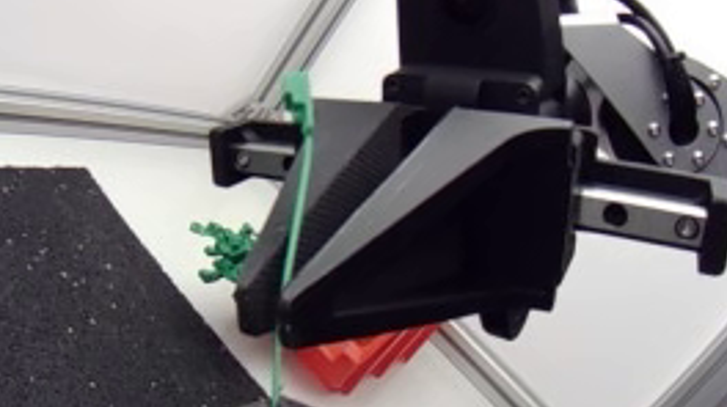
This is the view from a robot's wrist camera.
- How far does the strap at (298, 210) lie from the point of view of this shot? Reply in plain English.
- The estimated depth of the strap at (298, 210) from the camera is 12.6 centimetres.
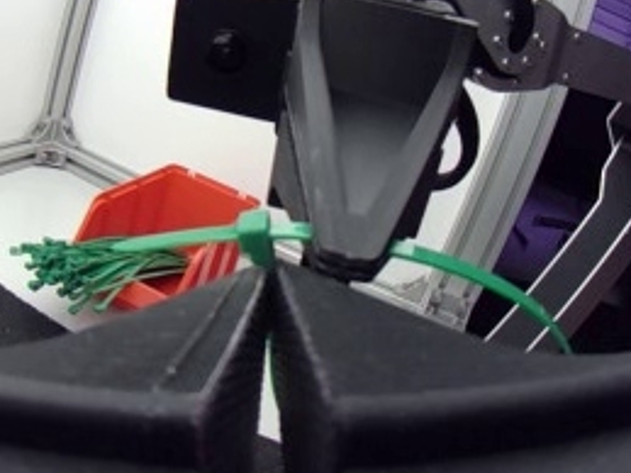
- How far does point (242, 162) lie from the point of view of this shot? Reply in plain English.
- The estimated depth of point (242, 162) from the camera is 85.9 centimetres.
